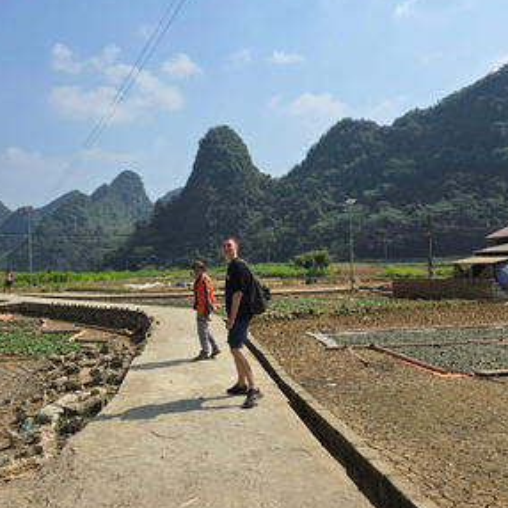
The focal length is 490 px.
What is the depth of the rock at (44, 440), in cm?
491.6
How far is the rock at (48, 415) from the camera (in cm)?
603.5
